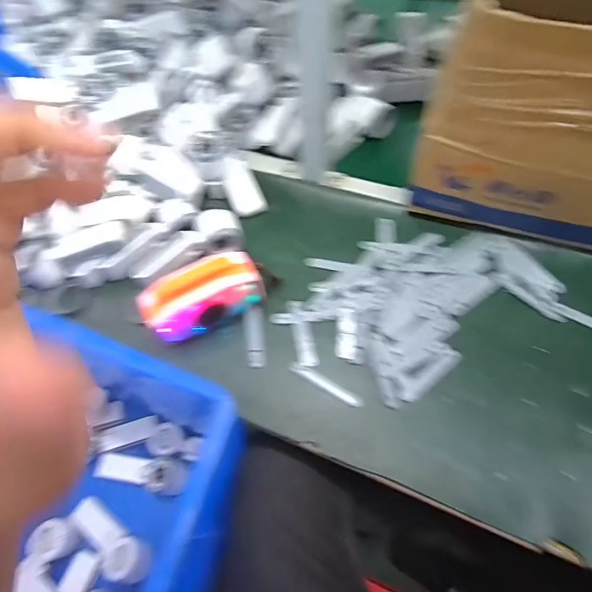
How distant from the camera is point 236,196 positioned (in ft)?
2.091

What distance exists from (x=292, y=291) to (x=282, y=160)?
27.7 cm

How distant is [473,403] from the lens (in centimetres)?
49.1

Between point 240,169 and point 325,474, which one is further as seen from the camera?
point 240,169

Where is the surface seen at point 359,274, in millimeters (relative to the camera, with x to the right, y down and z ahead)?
(93, -31, 578)

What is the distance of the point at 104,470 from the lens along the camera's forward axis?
2.157 feet

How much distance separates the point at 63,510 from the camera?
613 mm

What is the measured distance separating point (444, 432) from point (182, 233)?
0.458 m

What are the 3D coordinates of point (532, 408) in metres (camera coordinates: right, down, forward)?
(0.290, 0.138, 0.486)

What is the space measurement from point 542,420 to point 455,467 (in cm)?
12.4

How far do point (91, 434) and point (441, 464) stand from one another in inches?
23.00

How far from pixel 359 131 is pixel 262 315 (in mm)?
401

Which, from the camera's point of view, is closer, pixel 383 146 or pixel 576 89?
pixel 576 89

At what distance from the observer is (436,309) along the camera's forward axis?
544 mm

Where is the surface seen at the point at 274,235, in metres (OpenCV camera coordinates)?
(-0.035, -0.095, 0.612)

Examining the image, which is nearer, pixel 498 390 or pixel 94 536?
pixel 498 390

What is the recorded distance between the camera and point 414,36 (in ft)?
2.774

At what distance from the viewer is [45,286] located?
0.566 m

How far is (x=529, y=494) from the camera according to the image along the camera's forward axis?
0.444 m

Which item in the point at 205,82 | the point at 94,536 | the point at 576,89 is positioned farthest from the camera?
the point at 205,82

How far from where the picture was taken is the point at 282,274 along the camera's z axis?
0.584 meters

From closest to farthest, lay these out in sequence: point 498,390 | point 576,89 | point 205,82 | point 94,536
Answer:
1. point 576,89
2. point 498,390
3. point 94,536
4. point 205,82

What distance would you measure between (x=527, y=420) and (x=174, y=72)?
2.545 feet
